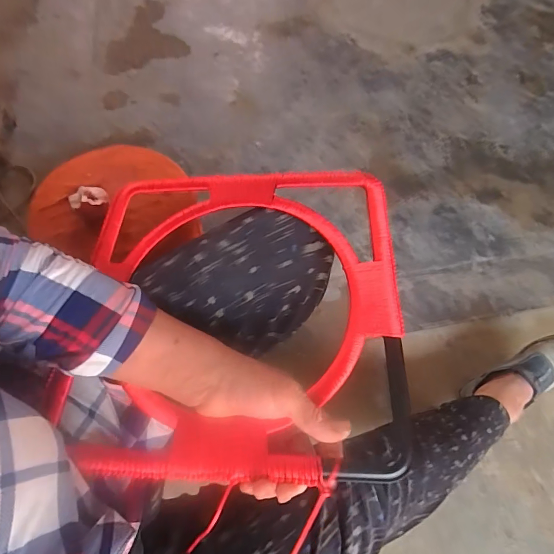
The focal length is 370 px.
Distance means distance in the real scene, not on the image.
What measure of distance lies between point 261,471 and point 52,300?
0.22 metres

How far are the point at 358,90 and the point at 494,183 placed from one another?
53.7 centimetres

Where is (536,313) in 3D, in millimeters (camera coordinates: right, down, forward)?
(581, 81, 849)

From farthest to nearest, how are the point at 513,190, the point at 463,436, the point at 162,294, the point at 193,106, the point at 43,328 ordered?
1. the point at 193,106
2. the point at 513,190
3. the point at 463,436
4. the point at 162,294
5. the point at 43,328

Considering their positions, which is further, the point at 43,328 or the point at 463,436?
the point at 463,436

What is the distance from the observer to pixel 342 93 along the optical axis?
49.43 inches

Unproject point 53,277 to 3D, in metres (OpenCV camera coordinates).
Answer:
(-0.187, 0.000, 0.305)

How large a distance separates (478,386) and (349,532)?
0.43 m

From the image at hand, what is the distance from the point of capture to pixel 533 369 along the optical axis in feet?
2.26

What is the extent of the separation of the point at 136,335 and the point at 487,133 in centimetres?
126.0

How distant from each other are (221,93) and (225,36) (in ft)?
0.99

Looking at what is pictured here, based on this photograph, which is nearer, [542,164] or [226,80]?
[542,164]

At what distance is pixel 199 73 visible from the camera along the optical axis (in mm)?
1331

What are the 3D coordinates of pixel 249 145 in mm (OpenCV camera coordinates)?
(-84, -395, 1102)

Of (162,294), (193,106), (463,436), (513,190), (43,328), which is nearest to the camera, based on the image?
(43,328)

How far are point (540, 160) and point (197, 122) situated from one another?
1074 millimetres

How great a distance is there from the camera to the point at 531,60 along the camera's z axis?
4.520 ft

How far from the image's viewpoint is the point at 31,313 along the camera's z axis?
0.973 feet

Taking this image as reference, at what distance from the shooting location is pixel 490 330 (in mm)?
834

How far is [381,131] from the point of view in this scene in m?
1.15

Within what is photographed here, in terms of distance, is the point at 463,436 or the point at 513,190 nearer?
the point at 463,436

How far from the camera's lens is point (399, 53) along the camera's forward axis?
1.33m

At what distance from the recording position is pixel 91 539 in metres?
0.27
